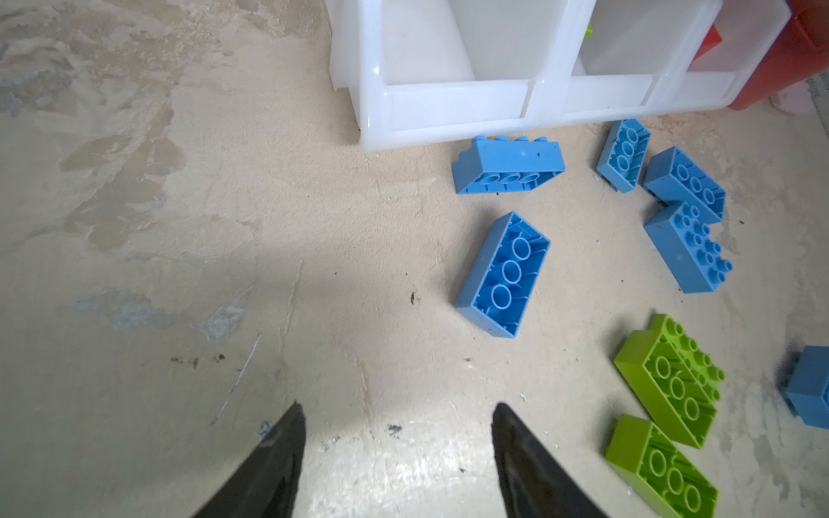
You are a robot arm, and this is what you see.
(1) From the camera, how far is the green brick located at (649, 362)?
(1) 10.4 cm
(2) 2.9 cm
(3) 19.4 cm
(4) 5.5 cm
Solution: 3
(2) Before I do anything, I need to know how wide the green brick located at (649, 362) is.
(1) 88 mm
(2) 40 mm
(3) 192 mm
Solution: 2
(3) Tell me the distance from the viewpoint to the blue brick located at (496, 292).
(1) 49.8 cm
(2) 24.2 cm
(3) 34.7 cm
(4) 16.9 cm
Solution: 4
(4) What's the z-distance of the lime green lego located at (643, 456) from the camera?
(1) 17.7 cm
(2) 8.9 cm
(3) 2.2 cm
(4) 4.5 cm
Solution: 1
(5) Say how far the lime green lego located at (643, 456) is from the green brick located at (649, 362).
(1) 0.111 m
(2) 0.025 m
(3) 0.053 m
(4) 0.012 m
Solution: 3
